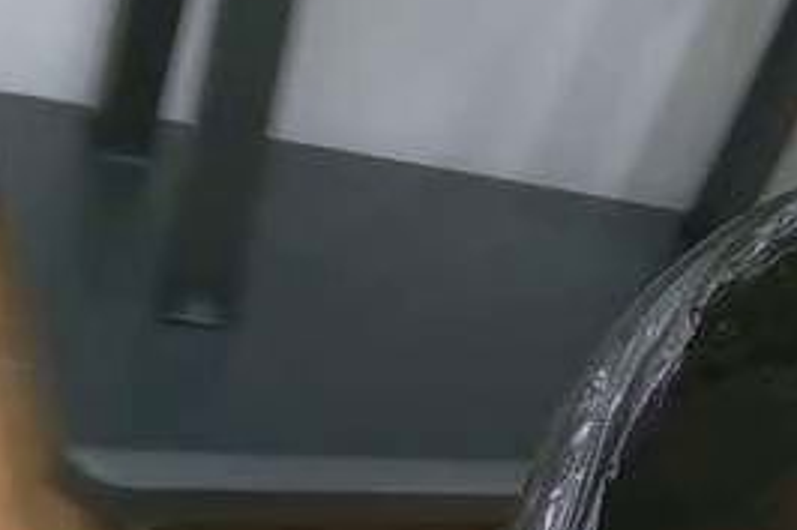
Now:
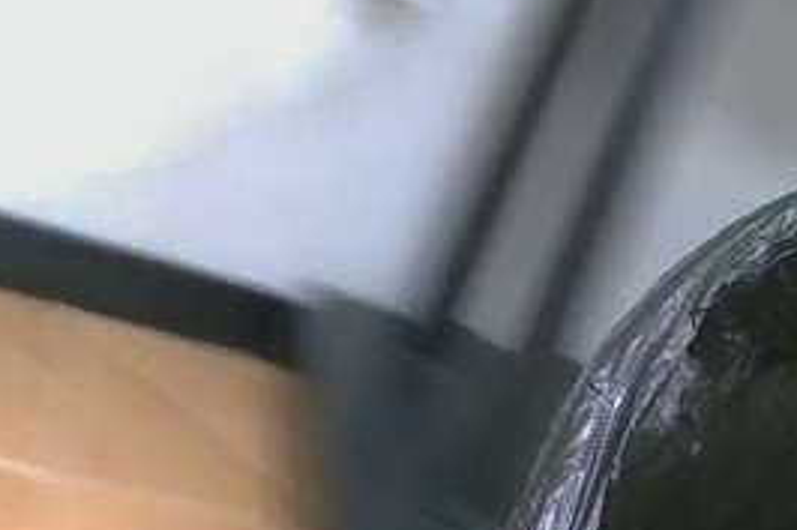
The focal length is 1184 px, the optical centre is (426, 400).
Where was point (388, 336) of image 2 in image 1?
[73, 136]
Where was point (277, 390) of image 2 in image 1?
out of view
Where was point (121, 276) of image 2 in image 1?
out of view
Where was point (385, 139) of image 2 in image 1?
out of view
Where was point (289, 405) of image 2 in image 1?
out of view
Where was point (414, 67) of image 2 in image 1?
out of view
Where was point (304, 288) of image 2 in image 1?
out of view
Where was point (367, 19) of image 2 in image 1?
out of view
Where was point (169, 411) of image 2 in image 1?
out of view
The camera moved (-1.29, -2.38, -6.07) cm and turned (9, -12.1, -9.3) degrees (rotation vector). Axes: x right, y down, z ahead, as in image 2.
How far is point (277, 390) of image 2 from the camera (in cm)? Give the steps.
Same point in image 1: out of view, so can't triangulate
Estimated depth: about 93.7 cm
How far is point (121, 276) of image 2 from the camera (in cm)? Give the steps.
Same point in image 1: out of view, so can't triangulate
Estimated depth: about 91.6 cm
